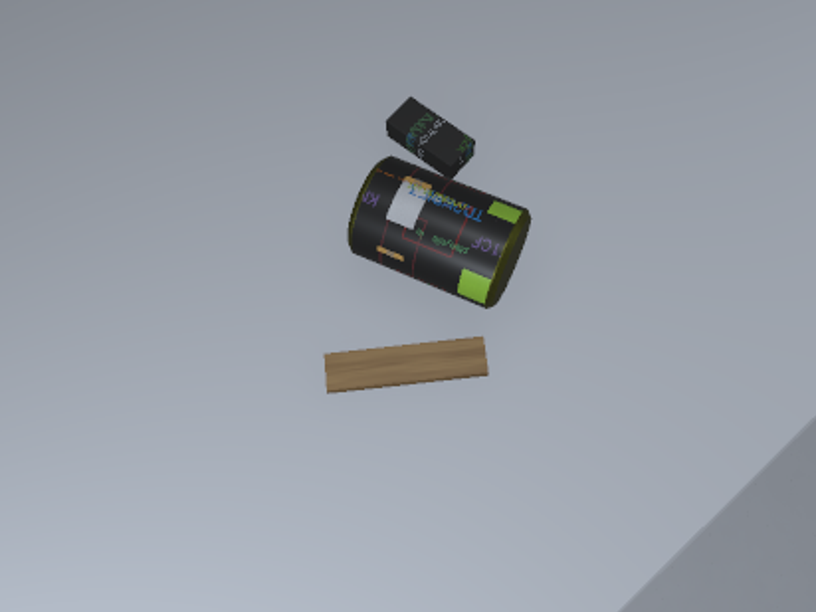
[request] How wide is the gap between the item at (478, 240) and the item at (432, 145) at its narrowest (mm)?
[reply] about 24mm
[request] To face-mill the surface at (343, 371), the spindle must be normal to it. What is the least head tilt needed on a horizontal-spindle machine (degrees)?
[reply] about 90 degrees
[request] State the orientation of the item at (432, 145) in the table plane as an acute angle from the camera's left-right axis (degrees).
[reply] about 40 degrees
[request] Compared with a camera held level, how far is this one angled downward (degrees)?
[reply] about 68 degrees
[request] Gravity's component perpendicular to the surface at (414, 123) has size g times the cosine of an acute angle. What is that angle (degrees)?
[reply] about 1 degree
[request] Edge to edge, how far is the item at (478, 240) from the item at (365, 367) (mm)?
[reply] about 20mm
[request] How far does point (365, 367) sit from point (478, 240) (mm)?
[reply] about 120mm
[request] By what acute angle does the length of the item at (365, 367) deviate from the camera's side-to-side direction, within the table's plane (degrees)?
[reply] about 6 degrees
